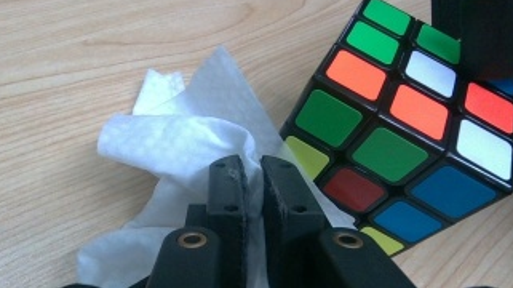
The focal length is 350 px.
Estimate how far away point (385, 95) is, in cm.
9.6
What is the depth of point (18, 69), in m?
0.140
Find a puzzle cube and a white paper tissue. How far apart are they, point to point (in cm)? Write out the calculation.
Puzzle cube: pixel (400, 130), depth ≈ 9.1 cm
White paper tissue: pixel (197, 124), depth ≈ 9.3 cm
Offset across the image ≈ 5.4 cm
Depth offset = 9.3 − 9.1 = 0.2 cm
Distance = √(offset across the image² + depth offset²) = √(5.4² + 0.2²) = 5.4 cm
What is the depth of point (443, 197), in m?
0.099
